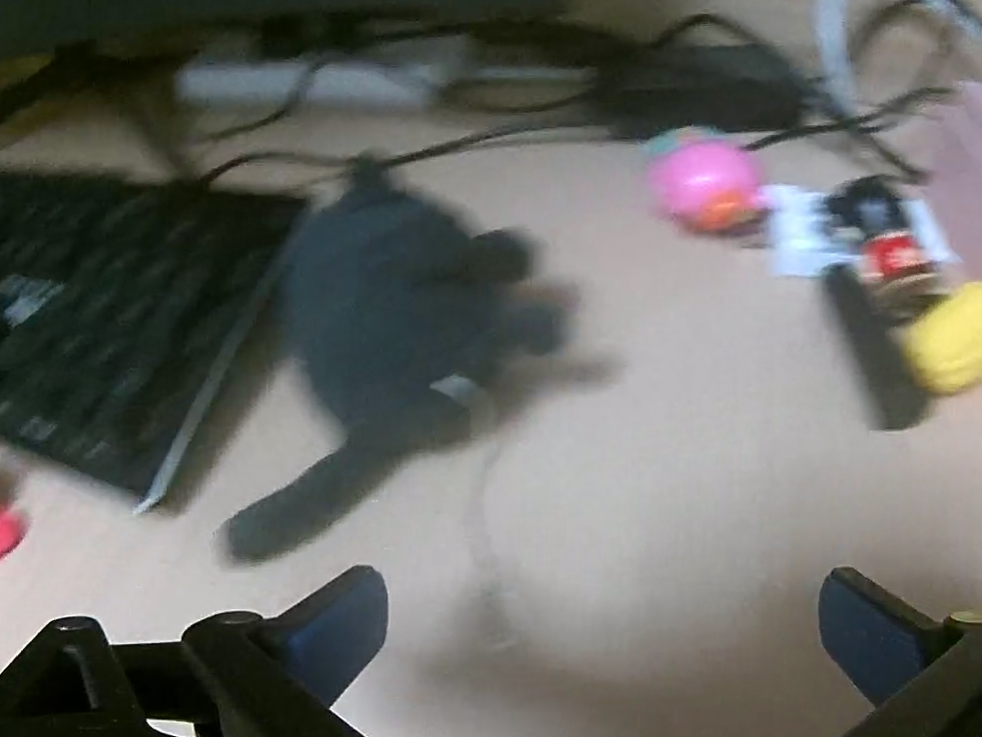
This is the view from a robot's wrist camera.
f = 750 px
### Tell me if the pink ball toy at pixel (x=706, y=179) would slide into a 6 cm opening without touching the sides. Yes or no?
Yes

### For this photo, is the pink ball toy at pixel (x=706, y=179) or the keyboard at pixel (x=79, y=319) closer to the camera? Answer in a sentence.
For the pink ball toy at pixel (x=706, y=179) versus the keyboard at pixel (x=79, y=319), closer to the camera is the keyboard.

